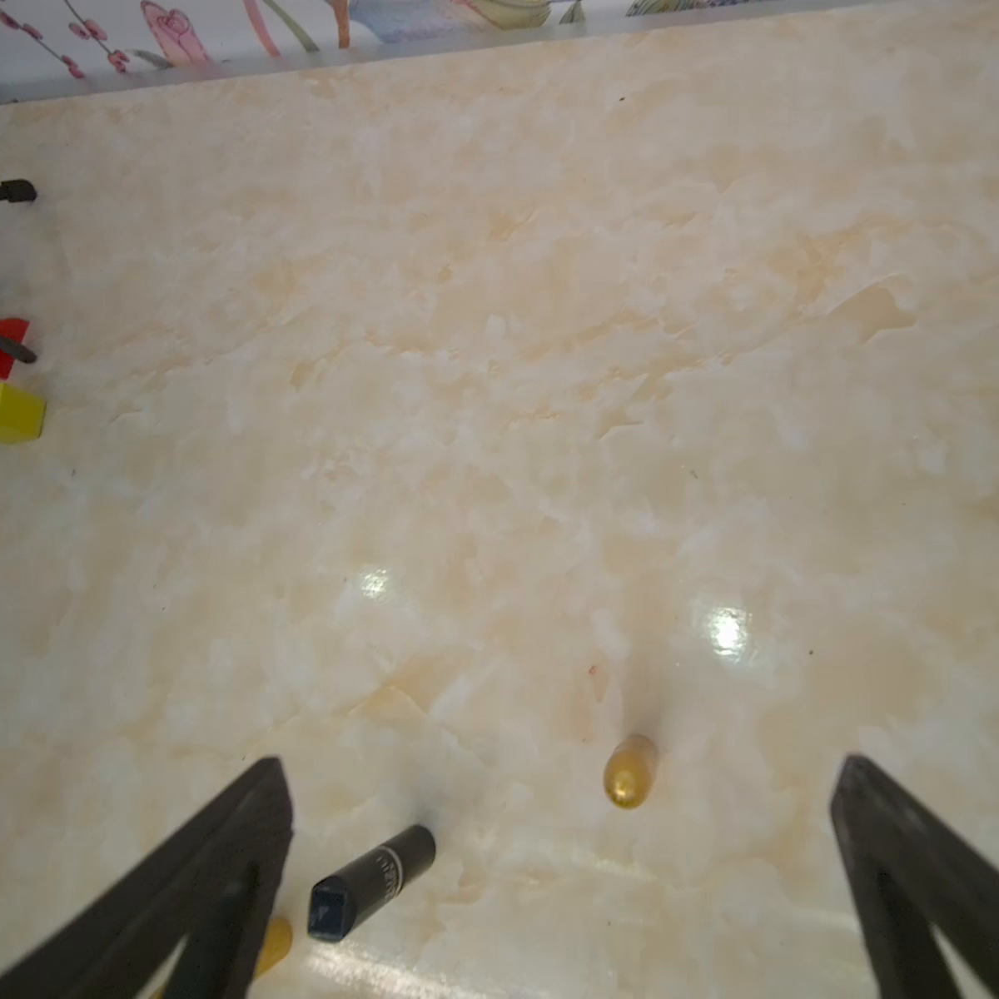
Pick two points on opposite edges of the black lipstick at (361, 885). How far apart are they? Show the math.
Real span ≈ 7.0 cm
Endpoints: (307, 929), (430, 831)
Apparent span = √((430 - 307)² + (929 - 831)²) = 157 px
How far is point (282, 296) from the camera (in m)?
0.399
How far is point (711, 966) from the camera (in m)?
0.240
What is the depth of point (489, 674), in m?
0.294
